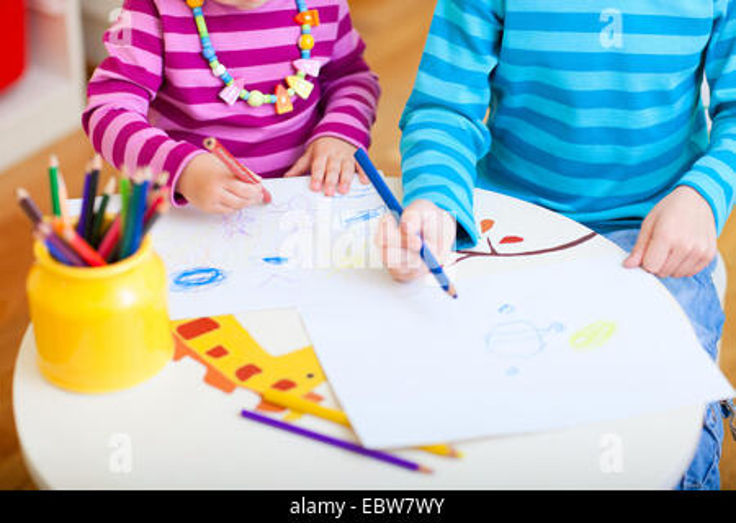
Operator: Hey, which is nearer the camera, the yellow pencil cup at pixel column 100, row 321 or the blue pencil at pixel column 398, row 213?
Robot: The yellow pencil cup is the nearer one.
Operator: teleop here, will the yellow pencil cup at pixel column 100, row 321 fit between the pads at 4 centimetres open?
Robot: No
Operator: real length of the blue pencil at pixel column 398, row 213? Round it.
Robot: Probably 17 centimetres.
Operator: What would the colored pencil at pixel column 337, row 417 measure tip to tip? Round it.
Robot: About 17 centimetres, I think.
